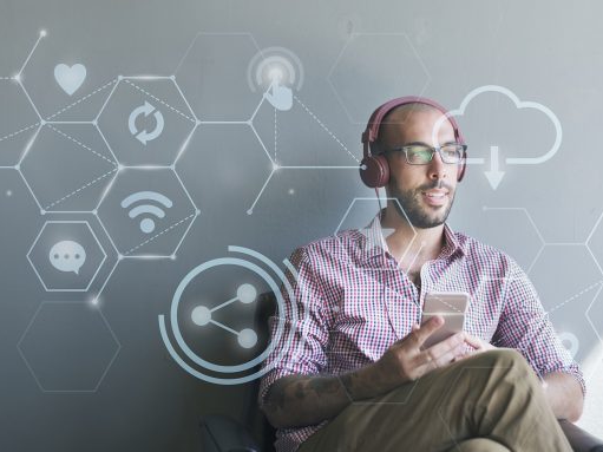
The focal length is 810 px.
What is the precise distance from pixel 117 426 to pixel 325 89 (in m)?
0.70

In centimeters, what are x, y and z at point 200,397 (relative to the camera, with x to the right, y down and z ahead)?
(-18, 31, 148)

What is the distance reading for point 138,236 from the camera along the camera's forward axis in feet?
4.57

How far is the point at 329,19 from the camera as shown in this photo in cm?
141

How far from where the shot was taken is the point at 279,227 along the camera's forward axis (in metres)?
1.42

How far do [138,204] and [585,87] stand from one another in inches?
31.2

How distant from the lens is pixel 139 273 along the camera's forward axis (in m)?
1.40

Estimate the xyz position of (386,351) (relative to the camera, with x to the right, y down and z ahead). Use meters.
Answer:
(0.14, 0.21, 1.34)

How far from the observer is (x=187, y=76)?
1.39 meters

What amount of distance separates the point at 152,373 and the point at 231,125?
0.46 m

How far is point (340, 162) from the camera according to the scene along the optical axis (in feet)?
4.58

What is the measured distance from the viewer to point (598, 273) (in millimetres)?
1385

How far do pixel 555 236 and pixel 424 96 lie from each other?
333 millimetres

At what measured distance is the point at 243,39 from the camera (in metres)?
1.40

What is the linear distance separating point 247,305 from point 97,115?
1.38ft

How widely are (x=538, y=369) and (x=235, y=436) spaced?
56cm

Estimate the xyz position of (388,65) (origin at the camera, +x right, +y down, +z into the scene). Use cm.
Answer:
(15, -28, 140)

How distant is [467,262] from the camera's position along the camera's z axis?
1.49 meters
